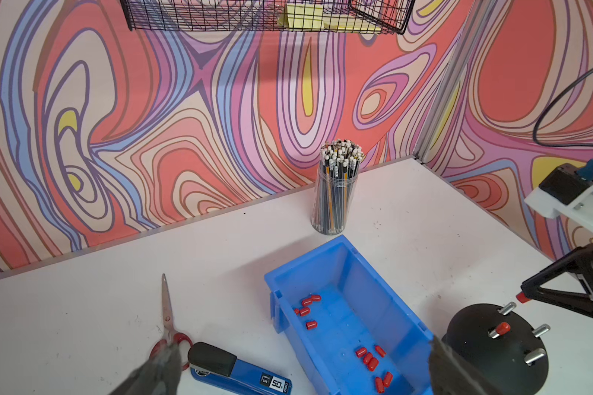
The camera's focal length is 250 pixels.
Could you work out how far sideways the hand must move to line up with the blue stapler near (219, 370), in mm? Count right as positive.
-108
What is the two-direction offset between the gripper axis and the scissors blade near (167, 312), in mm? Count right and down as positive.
[-231, 246]
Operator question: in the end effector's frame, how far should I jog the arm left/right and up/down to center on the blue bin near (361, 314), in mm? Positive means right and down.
[107, 262]
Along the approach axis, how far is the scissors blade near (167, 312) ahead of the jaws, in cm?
25.0
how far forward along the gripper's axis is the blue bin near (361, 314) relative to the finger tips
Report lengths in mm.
262
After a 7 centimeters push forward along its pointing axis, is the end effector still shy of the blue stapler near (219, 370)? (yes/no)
yes
